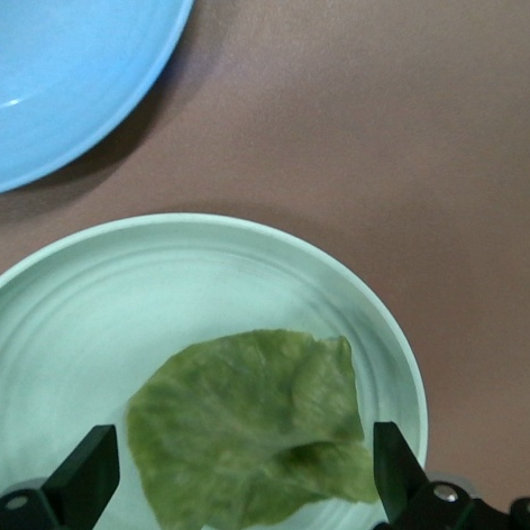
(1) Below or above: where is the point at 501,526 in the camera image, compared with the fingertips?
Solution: below
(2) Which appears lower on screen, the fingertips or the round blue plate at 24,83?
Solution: the fingertips
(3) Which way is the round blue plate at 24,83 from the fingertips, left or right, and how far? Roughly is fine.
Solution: left: 0.08 m
